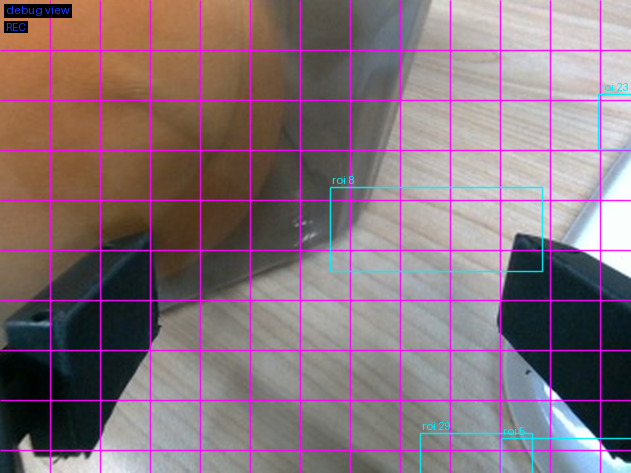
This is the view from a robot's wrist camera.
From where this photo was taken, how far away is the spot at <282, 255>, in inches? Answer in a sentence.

It's roughly 5.7 inches from the lens.

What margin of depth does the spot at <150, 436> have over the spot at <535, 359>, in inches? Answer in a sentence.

The gap is 1.4 inches.

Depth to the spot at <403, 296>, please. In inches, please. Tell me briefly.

5.5 inches.

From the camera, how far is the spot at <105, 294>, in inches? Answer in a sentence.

I'd estimate 2.6 inches.

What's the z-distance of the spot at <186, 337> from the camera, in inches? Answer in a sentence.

It's roughly 5.2 inches from the lens.

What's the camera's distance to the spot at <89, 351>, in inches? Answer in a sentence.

Its depth is about 2.4 inches.

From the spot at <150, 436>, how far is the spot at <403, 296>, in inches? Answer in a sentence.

I'd say 3.4 inches.

